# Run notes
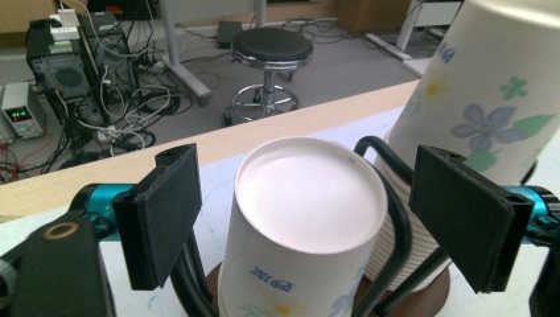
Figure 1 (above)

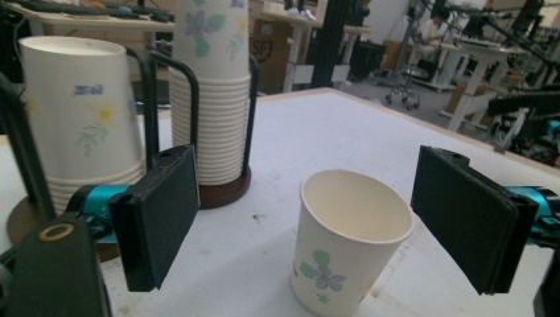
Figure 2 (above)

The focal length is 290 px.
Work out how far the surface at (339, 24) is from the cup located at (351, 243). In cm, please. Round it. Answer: Estimated: 144 centimetres.
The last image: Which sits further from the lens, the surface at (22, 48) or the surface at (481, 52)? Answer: The surface at (481, 52) is the farther one.
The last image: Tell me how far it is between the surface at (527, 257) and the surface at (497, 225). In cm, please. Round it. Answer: Roughly 30 centimetres in a straight line.
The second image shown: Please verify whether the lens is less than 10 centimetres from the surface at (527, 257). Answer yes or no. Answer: No
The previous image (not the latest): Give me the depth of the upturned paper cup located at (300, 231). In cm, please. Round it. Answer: It's 10 centimetres away.
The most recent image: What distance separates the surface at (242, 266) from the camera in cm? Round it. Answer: 22 centimetres, roughly.
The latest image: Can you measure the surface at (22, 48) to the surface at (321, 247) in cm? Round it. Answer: 20 centimetres
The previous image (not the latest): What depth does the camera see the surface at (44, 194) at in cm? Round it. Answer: I'd say 28 centimetres.
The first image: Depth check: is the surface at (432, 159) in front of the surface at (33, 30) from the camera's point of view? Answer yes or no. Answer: Yes
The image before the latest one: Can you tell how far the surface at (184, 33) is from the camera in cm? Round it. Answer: 216 centimetres from the camera.
